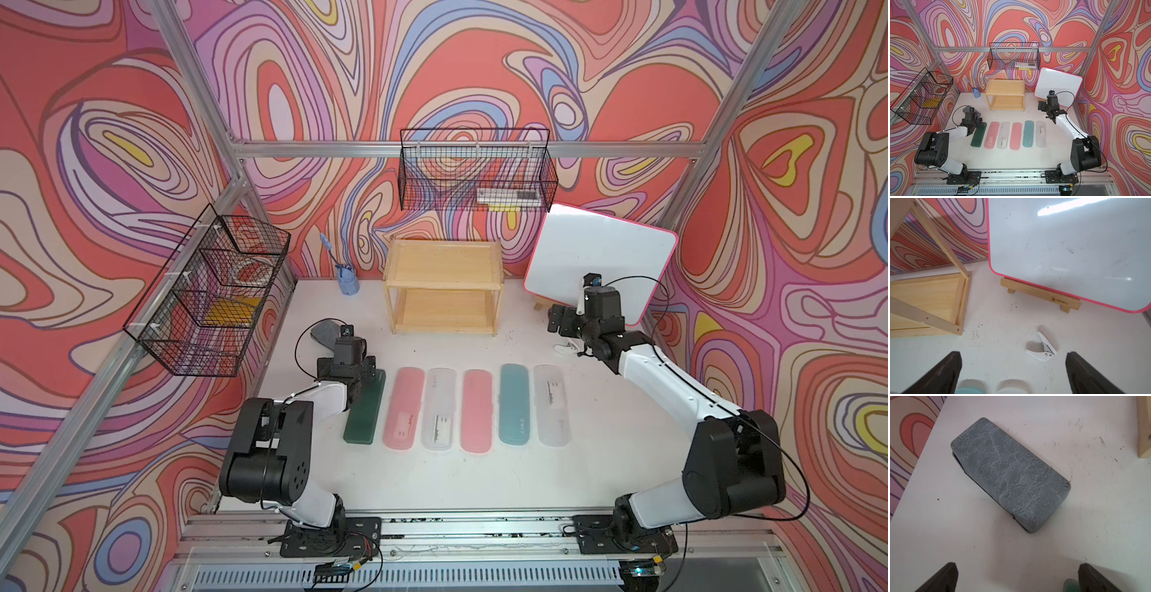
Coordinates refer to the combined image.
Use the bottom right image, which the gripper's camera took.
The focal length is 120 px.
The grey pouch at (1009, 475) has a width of 7.0 centimeters.
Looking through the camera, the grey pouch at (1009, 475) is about 14.2 centimeters away.
